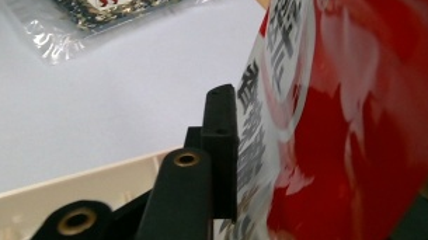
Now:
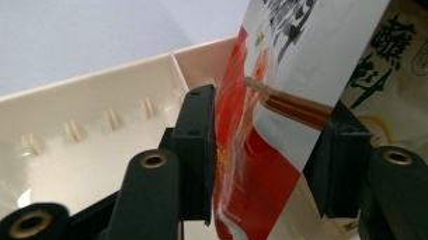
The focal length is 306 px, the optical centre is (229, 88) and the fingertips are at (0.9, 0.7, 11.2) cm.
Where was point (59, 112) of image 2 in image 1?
[40, 208]
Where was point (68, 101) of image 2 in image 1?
[50, 198]
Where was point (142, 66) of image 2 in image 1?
[126, 167]
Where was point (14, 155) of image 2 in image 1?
out of view
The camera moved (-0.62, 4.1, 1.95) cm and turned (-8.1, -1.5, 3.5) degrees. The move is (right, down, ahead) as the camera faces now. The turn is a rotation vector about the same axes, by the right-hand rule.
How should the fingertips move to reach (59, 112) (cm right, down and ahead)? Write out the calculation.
Same point in image 1: (40, 208)
Lens distortion: small
Corrected for the turn = (40, 208) rotated by (8.1, 1.5, -3.5) degrees = (65, 169)
Disparity in y = 169 - 112 = 57 px
Pixels from centre = 169 - 88 = 81 px
Depth = (focal length · move down - pixels from centre · move ahead) / disparity = (306 · 4.1 - 81 · 1.95) / 57 = (1254.6 - 157.95) / 57 = 1096.65 / 57 = 19.2 cm
Right of the camera = (x - centre x) · depth / focal length = (59 - 229) · 19.2 / 306 = -10.7 cm
Down from the camera = (y - centre y) · depth / focal length = (112 - 88) · 19.2 / 306 = 1.5 cm
From the fingertips = (right, down, depth) - fingertips = (-10.7, 1.5, 19.2) - (0.9, 0.7, 11.2) = (-11.6, 0.8, 8.0) cm
Is that point where the fingertips would close? no
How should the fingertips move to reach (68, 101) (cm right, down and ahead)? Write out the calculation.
Same point in image 1: (50, 198)
Lens distortion: small
Corrected for the turn = (50, 198) rotated by (8.1, 1.5, -3.5) degrees = (73, 160)
Disparity in y = 160 - 101 = 59 px
Pixels from centre = 160 - 88 = 72 px
Depth = (focal length · move down - pixels from centre · move ahead) / disparity = (306 · 4.1 - 72 · 1.95) / 59 = (1254.6 - 140.4) / 59 = 1114.2 / 59 = 18.9 cm
Right of the camera = (x - centre x) · depth / focal length = (68 - 229) · 18.9 / 306 = -9.9 cm
Down from the camera = (y - centre y) · depth / focal length = (101 - 88) · 18.9 / 306 = 0.8 cm
From the fingertips = (right, down, depth) - fingertips = (-9.9, 0.8, 18.9) - (0.9, 0.7, 11.2) = (-10.8, 0.1, 7.7) cm
Is that point where the fingertips would close? no
